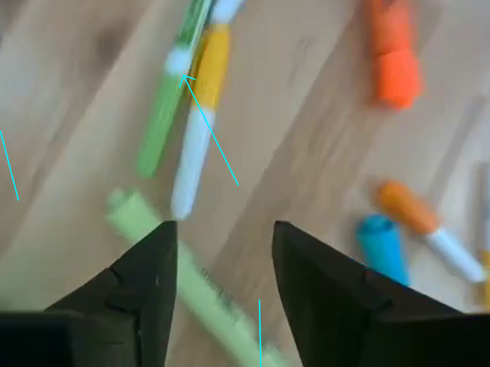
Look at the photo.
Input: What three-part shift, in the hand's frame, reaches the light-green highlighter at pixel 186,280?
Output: 0.014 m to the left; 0.046 m down; 0.043 m forward
